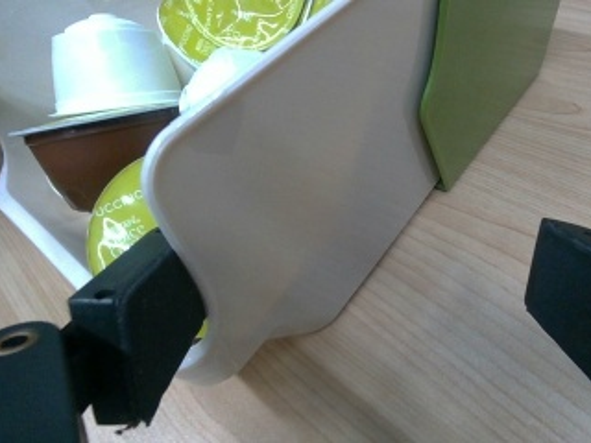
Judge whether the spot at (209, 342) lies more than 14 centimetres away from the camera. No
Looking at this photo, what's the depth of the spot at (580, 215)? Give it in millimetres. 168 millimetres
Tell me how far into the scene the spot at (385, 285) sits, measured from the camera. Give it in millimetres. 167 millimetres
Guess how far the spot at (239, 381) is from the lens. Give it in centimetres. 15.4 centimetres
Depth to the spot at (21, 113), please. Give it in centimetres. 16.3 centimetres
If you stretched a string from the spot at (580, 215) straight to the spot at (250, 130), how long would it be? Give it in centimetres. 16.1 centimetres
